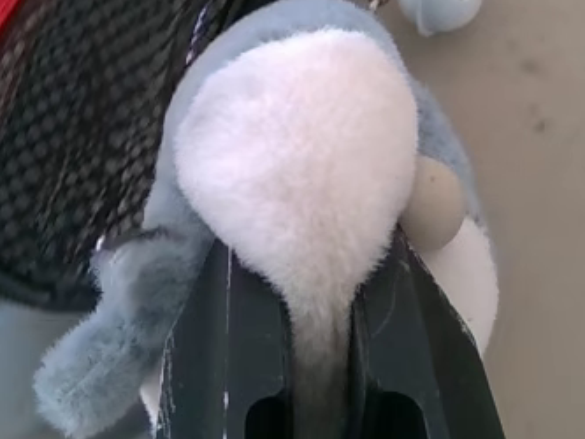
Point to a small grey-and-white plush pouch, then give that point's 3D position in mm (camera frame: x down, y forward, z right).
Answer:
(303,153), at (-9, 92, 1)

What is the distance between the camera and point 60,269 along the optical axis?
155mm

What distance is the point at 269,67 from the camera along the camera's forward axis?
98 mm

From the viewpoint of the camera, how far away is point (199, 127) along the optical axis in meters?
0.098

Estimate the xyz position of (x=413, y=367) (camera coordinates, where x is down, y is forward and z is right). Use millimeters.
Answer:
(17, 82, 14)

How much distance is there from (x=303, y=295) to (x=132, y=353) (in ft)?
0.107

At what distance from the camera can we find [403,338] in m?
0.085

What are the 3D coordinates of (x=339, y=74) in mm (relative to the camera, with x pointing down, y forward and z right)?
(-20, 97, 7)

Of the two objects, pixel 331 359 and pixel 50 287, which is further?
pixel 50 287

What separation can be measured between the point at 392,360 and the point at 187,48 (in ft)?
0.303

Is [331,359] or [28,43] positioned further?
[28,43]

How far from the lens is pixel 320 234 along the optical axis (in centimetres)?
9.1

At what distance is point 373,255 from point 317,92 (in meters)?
0.023

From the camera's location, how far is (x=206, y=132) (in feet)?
0.319

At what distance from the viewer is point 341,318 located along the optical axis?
0.091m

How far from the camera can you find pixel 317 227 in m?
0.091
